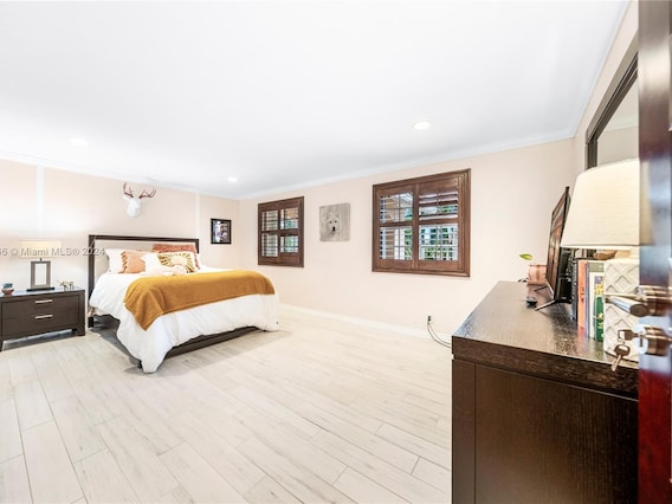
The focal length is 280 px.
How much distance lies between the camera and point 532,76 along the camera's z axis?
1890mm

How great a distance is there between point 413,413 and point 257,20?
100 inches

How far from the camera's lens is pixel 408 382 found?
2.34 meters

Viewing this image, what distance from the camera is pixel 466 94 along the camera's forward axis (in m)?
2.10

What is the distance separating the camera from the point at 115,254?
3.86 metres

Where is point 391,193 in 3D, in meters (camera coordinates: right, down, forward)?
(0.75, -0.80, 3.79)

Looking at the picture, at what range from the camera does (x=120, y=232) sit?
419 centimetres

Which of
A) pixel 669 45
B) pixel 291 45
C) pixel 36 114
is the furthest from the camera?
pixel 36 114

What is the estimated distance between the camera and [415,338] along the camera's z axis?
347cm

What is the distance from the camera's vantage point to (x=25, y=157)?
331cm

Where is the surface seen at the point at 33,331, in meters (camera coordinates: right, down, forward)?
(-3.38, 0.89, 3.01)

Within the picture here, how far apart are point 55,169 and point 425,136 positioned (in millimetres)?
4681

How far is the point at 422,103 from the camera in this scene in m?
2.22

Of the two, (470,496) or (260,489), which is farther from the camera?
(260,489)

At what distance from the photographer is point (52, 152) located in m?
3.19

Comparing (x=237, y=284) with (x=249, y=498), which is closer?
(x=249, y=498)

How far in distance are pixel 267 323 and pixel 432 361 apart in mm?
2071

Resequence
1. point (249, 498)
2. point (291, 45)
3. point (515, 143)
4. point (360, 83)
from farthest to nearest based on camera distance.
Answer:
point (515, 143) > point (360, 83) > point (291, 45) > point (249, 498)

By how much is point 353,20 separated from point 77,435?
111 inches

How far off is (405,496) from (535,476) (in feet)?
2.81

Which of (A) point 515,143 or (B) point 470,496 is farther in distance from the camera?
(A) point 515,143

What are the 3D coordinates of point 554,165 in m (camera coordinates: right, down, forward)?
(2.18, -0.87, 2.79)

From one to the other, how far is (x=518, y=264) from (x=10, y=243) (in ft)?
19.4
